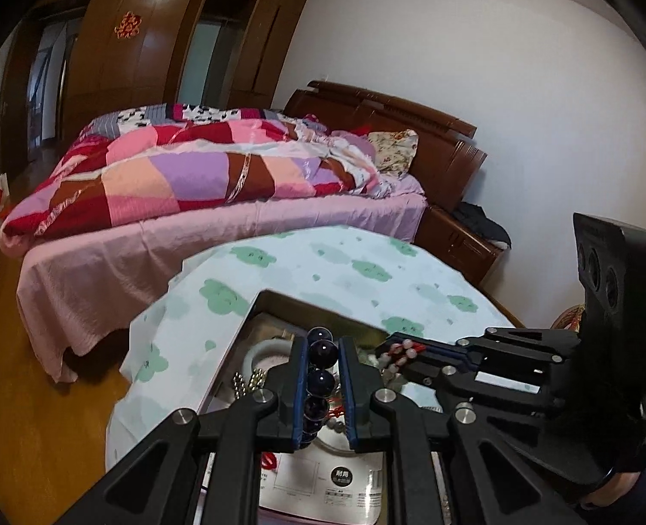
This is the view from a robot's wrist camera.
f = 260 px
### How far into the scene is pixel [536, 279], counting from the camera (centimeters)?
Its depth is about 136 cm.

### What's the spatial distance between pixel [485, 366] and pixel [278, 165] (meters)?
Approximately 0.98 m.

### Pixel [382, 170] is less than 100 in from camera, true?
Yes.

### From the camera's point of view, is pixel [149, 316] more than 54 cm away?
No.

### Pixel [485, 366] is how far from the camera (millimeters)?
Roughly 127 mm.

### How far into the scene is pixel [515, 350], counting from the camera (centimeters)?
Close to 12 cm.

